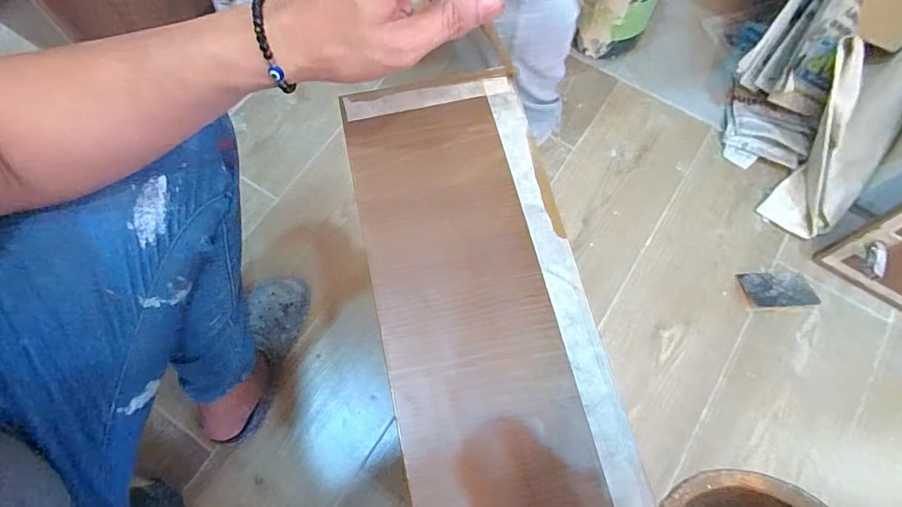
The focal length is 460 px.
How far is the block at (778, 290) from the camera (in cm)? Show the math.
Edge pixels: (742, 292), (813, 288)
True size ~ 12.2 cm
Size in pixels = sqrt((813 - 742)**2 + (292 - 288)**2) = 71 px
Depth = focal length * true size / size in pixels = 460 * 12.2 / 71 = 79.0 cm
